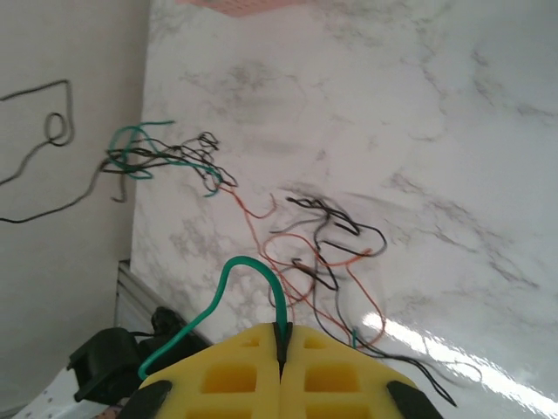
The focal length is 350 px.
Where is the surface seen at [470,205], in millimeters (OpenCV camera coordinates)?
(136, -5, 243)

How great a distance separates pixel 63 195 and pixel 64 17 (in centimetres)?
31.6

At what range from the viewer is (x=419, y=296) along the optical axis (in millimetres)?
269

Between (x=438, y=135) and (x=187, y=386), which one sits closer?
(x=187, y=386)

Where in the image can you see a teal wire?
[248, 260]

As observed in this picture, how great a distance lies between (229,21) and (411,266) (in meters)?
0.386

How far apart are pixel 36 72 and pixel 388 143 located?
2.030 ft

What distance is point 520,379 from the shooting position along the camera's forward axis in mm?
221

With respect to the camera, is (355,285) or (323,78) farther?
(323,78)

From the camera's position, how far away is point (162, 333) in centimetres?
53.2

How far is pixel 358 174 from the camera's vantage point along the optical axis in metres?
0.309

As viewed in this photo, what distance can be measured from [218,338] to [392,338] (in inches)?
10.53

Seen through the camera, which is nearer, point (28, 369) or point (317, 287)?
point (317, 287)

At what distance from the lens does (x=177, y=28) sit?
55.8 cm

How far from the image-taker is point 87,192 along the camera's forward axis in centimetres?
67.7

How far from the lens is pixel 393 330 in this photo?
0.285 metres

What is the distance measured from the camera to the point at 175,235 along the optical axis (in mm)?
562

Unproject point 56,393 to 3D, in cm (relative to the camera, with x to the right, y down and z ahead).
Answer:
(-28.2, 22.9, 43.1)
